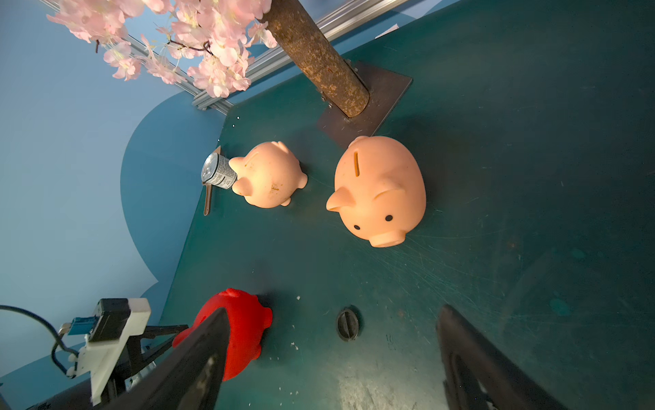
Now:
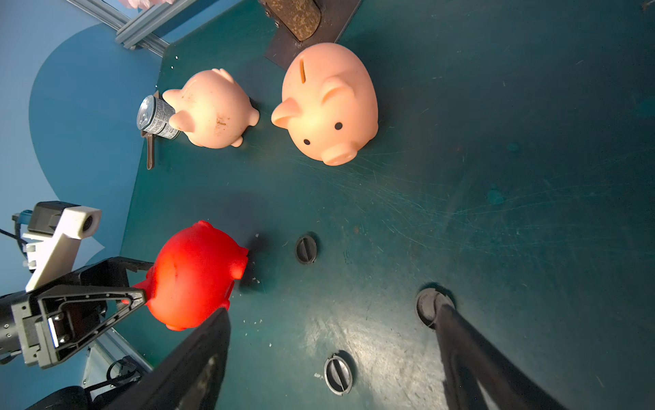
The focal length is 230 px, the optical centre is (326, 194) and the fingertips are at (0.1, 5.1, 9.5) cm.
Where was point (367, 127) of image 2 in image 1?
[415, 216]
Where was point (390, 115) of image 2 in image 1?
[437, 198]
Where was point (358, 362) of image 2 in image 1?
out of view
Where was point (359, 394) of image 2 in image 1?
out of view
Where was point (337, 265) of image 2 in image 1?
[380, 348]
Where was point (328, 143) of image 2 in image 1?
[378, 230]
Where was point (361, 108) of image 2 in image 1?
[410, 201]
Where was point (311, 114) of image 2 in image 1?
[364, 205]
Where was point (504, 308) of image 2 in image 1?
out of view
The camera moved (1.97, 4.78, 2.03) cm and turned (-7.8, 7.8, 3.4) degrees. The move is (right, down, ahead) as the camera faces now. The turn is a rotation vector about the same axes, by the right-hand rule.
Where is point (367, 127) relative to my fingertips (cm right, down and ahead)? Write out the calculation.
Same point in image 1: (415, 216)
Lens distortion: small, but non-square pixels can throw off triangulation
Estimated depth ≈ 23.4 cm
Right of the camera ≈ 4.2 cm
Down from the camera ≈ -6.3 cm
From the fingertips = (right, down, depth) - fingertips = (4.2, -6.3, 23.4) - (0.1, 5.1, 9.5) = (4.1, -11.4, 13.9) cm
If I closed now, would that point be between the fingertips? no
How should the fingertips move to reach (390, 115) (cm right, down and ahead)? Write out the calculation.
Same point in image 1: (437, 198)
Lens distortion: small, but non-square pixels can throw off triangulation
Estimated depth ≈ 28.1 cm
Right of the camera ≈ 7.8 cm
Down from the camera ≈ -9.0 cm
From the fingertips = (right, down, depth) - fingertips = (7.8, -9.0, 28.1) - (0.1, 5.1, 9.5) = (7.7, -14.1, 18.6) cm
If I closed now, would that point be between the fingertips? no
